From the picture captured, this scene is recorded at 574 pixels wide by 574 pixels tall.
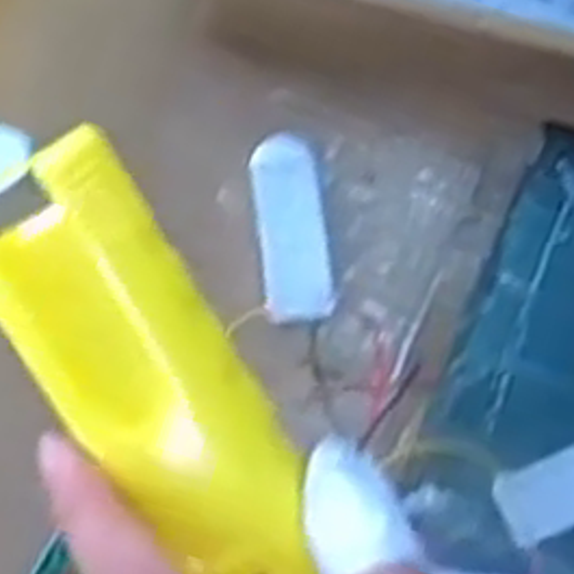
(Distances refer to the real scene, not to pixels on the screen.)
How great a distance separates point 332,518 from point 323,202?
152mm

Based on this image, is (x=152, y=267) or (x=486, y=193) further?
(x=486, y=193)

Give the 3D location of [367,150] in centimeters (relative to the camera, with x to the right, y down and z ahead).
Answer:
(2.6, -4.5, 43.8)

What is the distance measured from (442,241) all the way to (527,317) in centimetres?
3.6

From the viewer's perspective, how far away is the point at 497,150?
17.14 inches

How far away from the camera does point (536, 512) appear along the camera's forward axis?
419 mm

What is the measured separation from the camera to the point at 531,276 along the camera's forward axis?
43.8cm

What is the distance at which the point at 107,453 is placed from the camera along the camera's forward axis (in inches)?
11.92

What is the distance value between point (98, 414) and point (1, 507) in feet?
0.39

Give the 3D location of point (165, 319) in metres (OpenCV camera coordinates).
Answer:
(-0.026, 0.007, 0.296)

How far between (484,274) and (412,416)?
0.05 metres

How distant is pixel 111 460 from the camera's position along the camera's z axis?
0.994ft

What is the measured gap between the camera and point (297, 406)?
1.378 ft

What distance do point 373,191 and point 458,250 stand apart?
33 mm

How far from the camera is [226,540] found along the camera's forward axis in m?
0.31

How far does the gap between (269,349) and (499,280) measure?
0.256ft

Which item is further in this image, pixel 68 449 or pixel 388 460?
pixel 388 460

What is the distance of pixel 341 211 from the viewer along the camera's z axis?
0.43 m

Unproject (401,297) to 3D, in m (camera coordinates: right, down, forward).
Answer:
(0.036, 0.003, 0.429)

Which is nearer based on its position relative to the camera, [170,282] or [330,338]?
[170,282]

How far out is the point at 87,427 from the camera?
0.30 meters
